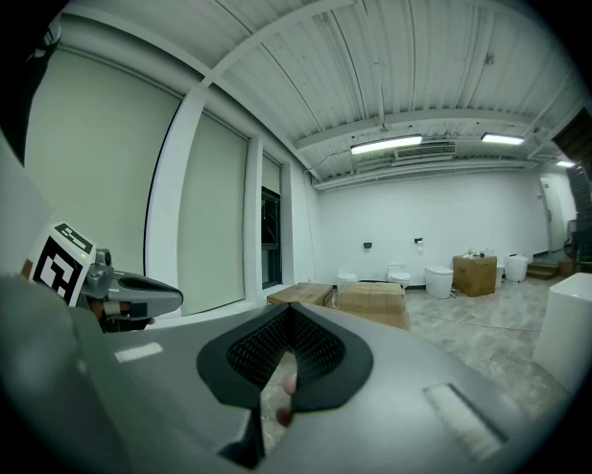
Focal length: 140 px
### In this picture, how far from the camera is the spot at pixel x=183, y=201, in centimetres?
100.6

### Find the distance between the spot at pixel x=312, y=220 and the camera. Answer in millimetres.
2905

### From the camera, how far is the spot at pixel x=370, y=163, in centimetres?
257.1

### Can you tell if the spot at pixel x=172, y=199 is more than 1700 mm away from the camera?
no

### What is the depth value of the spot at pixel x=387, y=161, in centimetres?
239.9

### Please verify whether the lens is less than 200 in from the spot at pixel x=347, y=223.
yes

